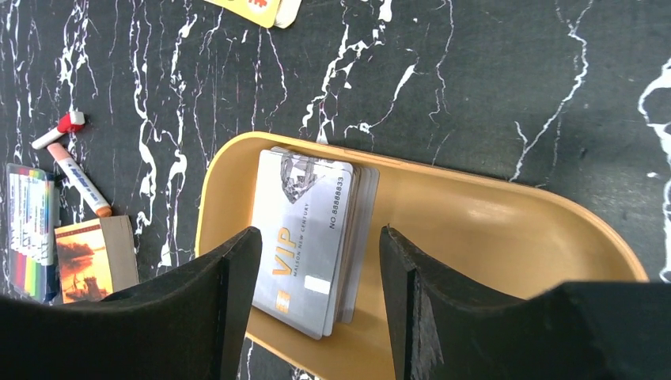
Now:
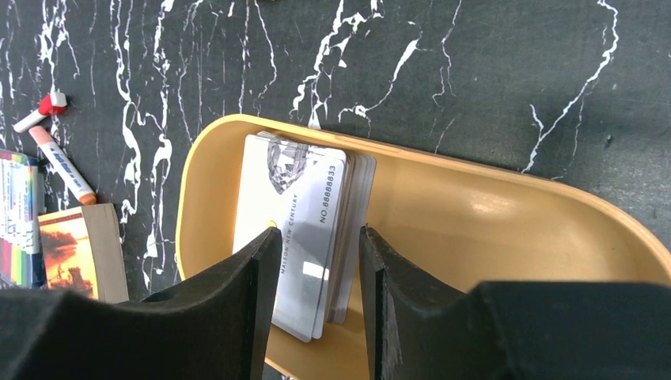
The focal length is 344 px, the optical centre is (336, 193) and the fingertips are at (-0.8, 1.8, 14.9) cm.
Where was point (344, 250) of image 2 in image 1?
[351, 254]
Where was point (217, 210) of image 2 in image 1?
[233, 220]
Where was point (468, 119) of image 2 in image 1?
[461, 134]
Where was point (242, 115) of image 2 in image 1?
[257, 132]
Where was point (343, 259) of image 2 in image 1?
[350, 262]
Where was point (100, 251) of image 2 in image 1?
[115, 261]
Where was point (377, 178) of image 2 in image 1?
[381, 188]
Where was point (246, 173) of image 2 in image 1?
[260, 185]
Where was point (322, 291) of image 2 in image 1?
[331, 292]
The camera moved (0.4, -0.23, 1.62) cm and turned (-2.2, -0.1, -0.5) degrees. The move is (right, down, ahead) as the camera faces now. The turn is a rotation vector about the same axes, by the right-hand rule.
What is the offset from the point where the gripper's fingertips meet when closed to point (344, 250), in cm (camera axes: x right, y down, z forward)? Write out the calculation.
Same point in image 1: (351, 254)
Lens distortion: small
Corrected for the turn = (351, 254) rotated by (2.2, 0.1, 0.5) degrees = (351, 241)
Parallax in y = 241 - 250 = -9 px, too small to triangulate
Estimated depth ~ 15.6 cm
Right of the camera = (x - centre x) * depth / focal length = (344 - 336) * 15.6 / 344 = 0.4 cm
Down from the camera = (y - centre y) * depth / focal length = (250 - 193) * 15.6 / 344 = 2.6 cm
From the fingertips = (right, down, depth) - fingertips = (0.4, 2.6, 15.6) - (-0.8, 1.8, 14.9) = (1.2, 0.8, 0.7) cm
Would closing now pinch that exact spot? maybe
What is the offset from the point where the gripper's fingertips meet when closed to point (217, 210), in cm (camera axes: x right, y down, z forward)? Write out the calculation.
Same point in image 1: (233, 220)
Lens distortion: small
Corrected for the turn = (233, 220) rotated by (2.2, 0.1, 0.5) degrees = (234, 206)
Parallax in x = 234 - 217 = 17 px
Pixels from centre = 234 - 336 = -102 px
Depth = (focal length * move right - pixels from centre * move ahead) / parallax = (344 * 0.4 - (-102) * 1.62) / 17 = (137.6 - (-165.24)) / 17 = 302.84 / 17 = 17.8 cm
Right of the camera = (x - centre x) * depth / focal length = (217 - 336) * 17.8 / 344 = -6.2 cm
Down from the camera = (y - centre y) * depth / focal length = (210 - 193) * 17.8 / 344 = 0.9 cm
From the fingertips = (right, down, depth) - fingertips = (-6.2, 0.9, 17.8) - (-0.8, 1.8, 14.9) = (-5.4, -0.9, 2.9) cm
Would closing now pinch that exact spot? no
